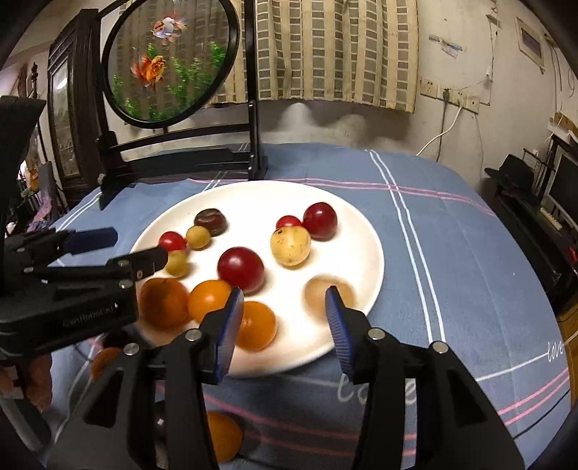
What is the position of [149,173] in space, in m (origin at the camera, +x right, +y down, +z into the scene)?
(-0.284, -0.129, 0.384)

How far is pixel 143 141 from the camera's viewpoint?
339 mm

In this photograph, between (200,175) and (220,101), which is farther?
(220,101)

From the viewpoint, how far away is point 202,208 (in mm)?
281

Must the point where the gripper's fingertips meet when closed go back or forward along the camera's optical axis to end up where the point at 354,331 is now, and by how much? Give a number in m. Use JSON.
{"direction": "back", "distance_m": 0.052}

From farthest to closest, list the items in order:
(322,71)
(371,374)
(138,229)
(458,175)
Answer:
(322,71) → (458,175) → (138,229) → (371,374)

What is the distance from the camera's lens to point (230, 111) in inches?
34.54

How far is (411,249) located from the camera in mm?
221

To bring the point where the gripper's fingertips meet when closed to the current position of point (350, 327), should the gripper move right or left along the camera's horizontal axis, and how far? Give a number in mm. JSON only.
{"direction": "right", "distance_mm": 24}

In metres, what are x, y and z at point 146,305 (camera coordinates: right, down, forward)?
(-0.108, 0.054, 0.141)

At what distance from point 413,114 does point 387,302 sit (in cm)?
94.1

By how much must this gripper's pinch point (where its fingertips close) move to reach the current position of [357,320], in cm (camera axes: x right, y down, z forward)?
(2.8, -0.1, -4.5)

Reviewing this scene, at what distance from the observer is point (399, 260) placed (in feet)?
0.69

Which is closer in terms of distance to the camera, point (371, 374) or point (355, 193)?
point (371, 374)

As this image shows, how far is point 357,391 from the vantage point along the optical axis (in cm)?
12.1

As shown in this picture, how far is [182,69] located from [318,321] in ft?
1.33

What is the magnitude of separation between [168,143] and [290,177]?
1.01 metres

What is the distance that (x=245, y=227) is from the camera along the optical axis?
10.52 inches

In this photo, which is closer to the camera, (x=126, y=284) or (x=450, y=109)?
(x=126, y=284)

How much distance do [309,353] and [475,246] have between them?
25.6 cm

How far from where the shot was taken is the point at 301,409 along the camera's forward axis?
0.380 ft

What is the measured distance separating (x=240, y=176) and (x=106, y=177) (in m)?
0.31

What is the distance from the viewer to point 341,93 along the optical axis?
732mm

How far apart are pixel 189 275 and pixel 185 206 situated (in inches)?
4.15

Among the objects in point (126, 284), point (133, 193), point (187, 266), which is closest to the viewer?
point (126, 284)

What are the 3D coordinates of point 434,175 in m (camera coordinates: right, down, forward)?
(0.294, -0.120, 0.360)

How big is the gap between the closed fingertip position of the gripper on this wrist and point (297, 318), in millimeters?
53
